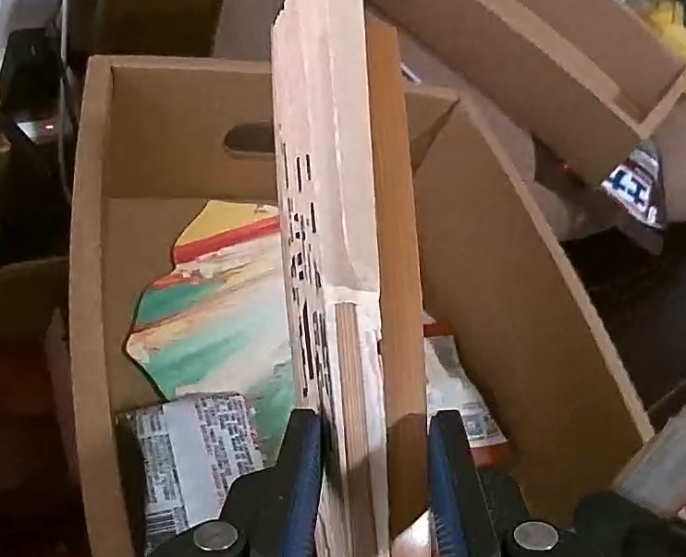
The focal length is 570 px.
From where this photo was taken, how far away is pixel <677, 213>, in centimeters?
approx. 73.5 cm
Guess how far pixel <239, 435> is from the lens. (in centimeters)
approx. 24.6 cm
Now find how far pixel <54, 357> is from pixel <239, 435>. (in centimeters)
approx. 17.1 cm
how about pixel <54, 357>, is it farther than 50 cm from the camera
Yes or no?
no
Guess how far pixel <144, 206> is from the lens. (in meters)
approx. 0.354 m
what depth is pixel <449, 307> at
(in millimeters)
approx. 372 mm
